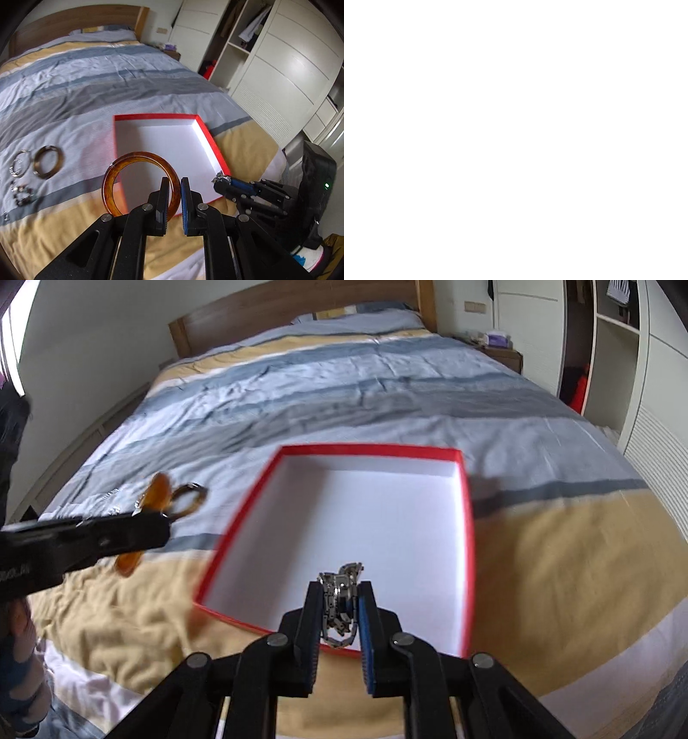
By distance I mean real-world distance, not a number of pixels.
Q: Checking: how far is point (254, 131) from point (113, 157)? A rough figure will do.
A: 49 cm
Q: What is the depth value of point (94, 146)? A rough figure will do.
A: 23 cm
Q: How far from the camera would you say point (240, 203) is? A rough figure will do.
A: 13 cm
